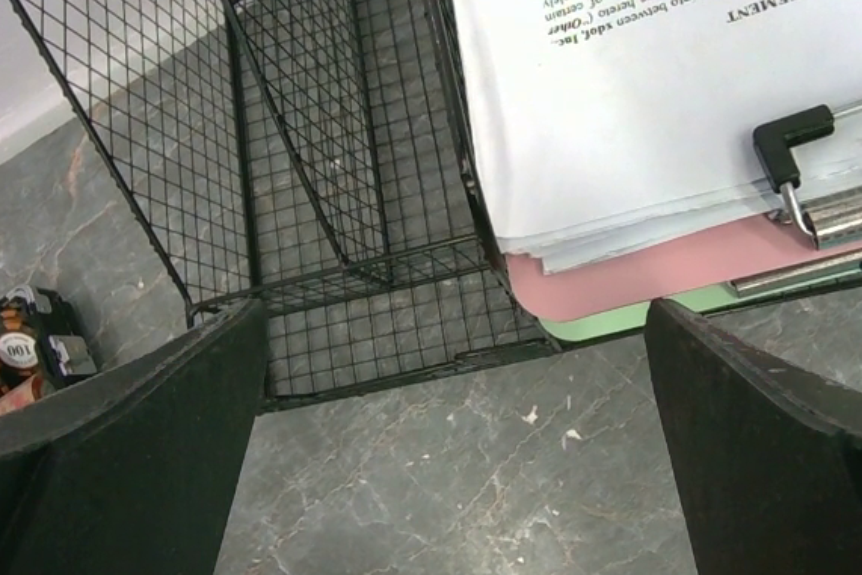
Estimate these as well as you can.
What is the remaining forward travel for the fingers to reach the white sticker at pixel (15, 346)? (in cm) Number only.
13.2
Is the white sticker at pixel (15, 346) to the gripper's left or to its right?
left
